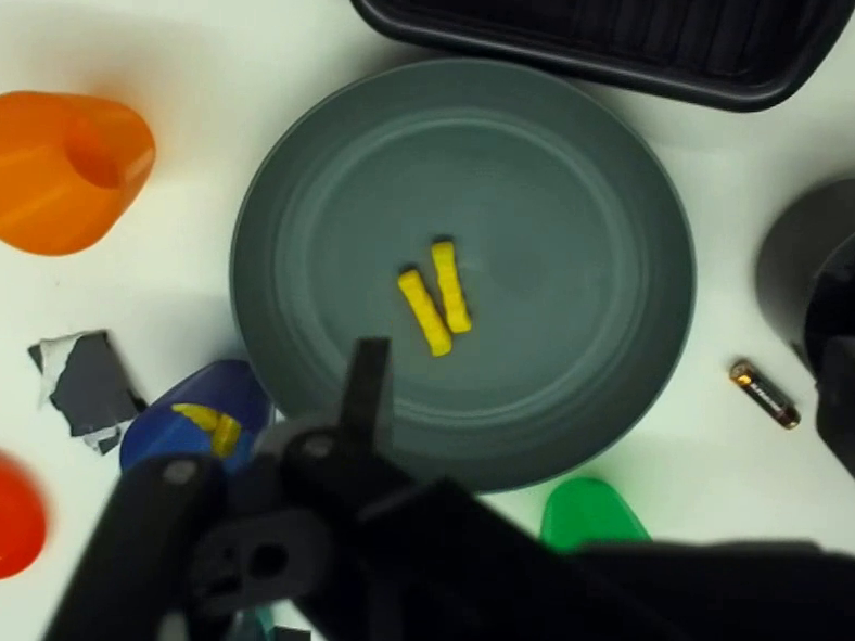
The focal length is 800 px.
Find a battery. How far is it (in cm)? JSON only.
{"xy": [765, 394], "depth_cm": 46.3}
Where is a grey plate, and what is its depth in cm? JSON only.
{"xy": [532, 196], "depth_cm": 43.5}
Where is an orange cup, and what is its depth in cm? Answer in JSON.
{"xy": [49, 168], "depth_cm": 42.7}
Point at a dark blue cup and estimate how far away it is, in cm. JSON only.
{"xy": [168, 418], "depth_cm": 40.8}
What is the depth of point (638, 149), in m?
0.40
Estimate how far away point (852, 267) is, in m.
0.44
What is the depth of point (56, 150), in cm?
43.3
